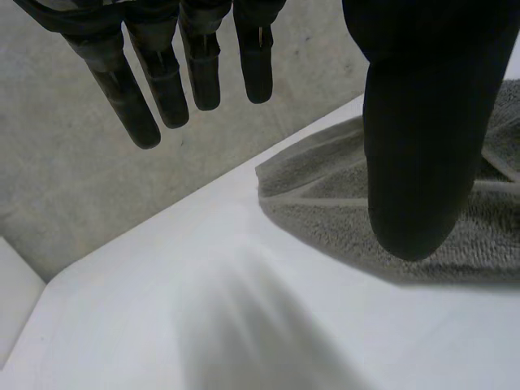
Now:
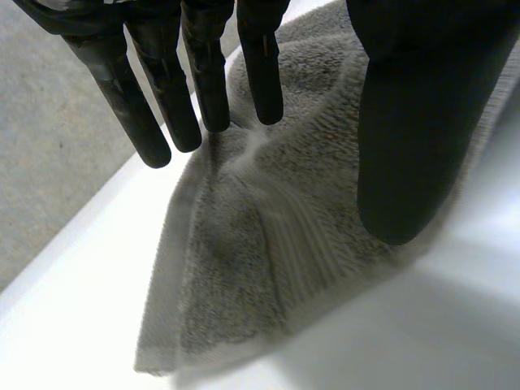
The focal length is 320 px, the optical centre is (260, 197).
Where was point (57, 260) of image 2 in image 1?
[157, 241]
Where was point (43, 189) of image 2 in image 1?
[156, 174]
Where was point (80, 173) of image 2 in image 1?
[189, 170]
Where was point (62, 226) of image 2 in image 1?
[158, 210]
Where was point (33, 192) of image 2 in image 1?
[148, 175]
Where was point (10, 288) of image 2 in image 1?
[103, 250]
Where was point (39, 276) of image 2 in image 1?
[137, 249]
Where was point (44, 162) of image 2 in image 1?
[165, 151]
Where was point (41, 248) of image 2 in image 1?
[135, 223]
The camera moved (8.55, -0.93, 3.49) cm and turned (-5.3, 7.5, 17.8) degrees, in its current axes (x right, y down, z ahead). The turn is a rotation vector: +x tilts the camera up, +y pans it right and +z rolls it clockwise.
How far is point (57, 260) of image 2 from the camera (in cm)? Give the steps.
Same point in image 1: (157, 241)
Lens distortion: small
Corrected for the turn = (157, 241) rotated by (5.3, -7.5, -17.8) degrees = (126, 250)
Parallax in x = 126 - 57 = 69 px
Pixels from centre = 126 - 260 = -134 px
Depth = (focal length * move right - pixels from centre * move ahead) / parallax = (320 * 8.55 - (-134) * 3.49) / 69 = (2736 - (-467.66)) / 69 = 3203.66 / 69 = 46.4 cm
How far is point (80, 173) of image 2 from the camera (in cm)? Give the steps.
Same point in image 1: (189, 170)
Lens distortion: small
Corrected for the turn = (189, 170) rotated by (5.3, -7.5, -17.8) degrees = (133, 170)
Parallax in x = 133 - 80 = 53 px
Pixels from centre = 133 - 260 = -127 px
Depth = (focal length * move right - pixels from centre * move ahead) / parallax = (320 * 8.55 - (-127) * 3.49) / 53 = (2736 - (-443.23)) / 53 = 3179.23 / 53 = 60.0 cm
